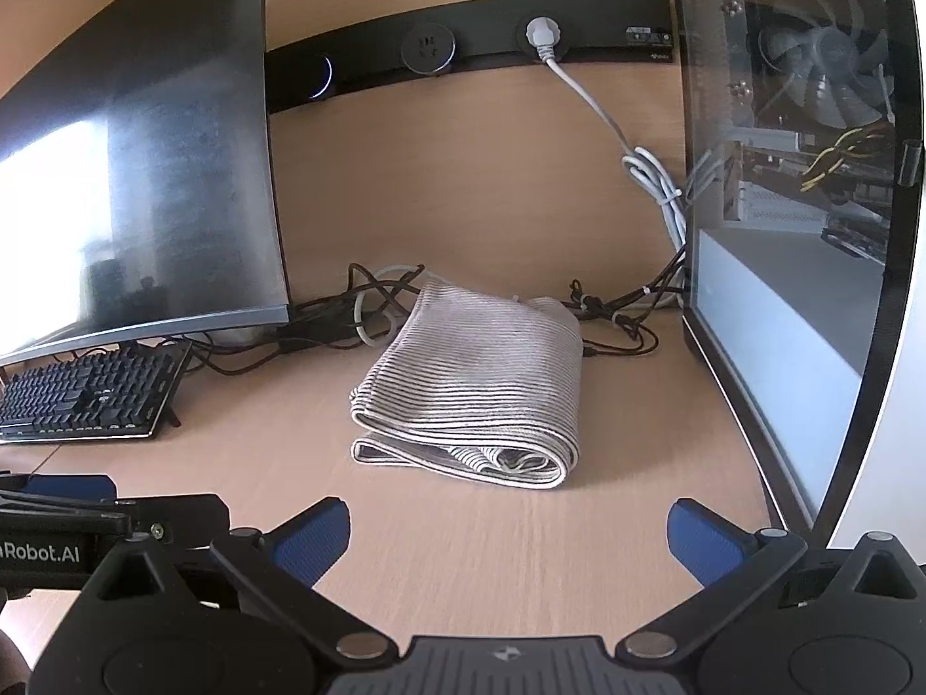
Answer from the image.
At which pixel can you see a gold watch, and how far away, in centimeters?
The camera can't see the gold watch from here.
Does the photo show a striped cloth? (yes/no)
yes
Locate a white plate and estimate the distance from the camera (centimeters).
No white plate in view, so I can't say.
